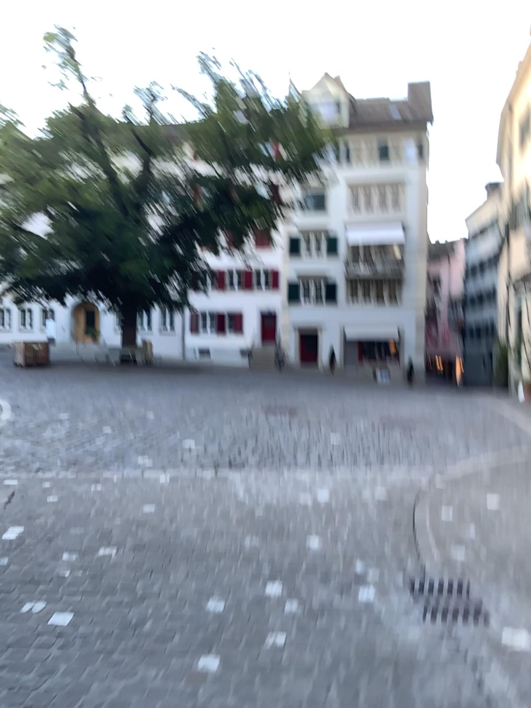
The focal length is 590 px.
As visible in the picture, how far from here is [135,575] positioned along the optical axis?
3.29 meters

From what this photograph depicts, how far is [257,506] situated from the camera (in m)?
4.55

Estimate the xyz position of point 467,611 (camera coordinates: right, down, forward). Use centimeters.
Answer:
(102, 133, 296)

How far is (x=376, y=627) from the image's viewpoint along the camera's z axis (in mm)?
2783

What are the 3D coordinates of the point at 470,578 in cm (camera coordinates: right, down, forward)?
(116, 131, 333)

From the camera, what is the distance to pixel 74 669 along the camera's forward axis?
7.80 ft

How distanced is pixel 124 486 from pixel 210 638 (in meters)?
2.52

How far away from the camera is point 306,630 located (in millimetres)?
2736

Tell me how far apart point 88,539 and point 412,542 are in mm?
2097

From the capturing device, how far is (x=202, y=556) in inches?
141

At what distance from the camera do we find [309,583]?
10.7 ft

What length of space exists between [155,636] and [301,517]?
1.83m

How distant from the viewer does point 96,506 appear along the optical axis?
176 inches

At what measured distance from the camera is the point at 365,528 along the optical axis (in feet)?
13.4

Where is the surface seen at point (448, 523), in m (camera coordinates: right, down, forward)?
(1.29, 1.24, 4.15)
